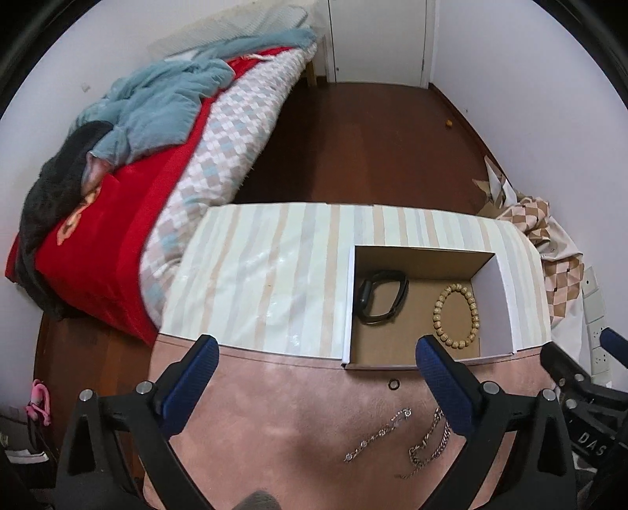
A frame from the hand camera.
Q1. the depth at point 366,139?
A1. 1170 mm

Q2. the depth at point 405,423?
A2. 211 mm

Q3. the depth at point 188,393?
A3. 73 mm

